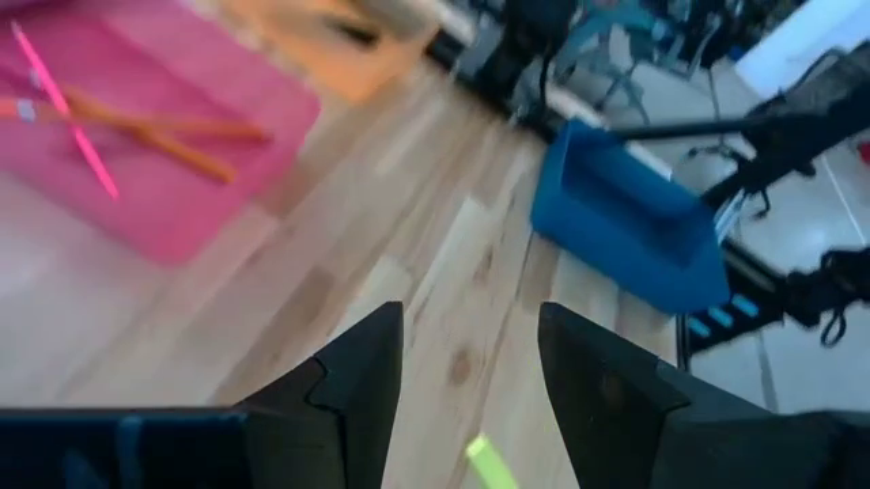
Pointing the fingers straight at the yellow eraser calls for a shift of 24 millimeters right and 215 millimeters down.
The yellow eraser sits 345 millimeters from the camera.
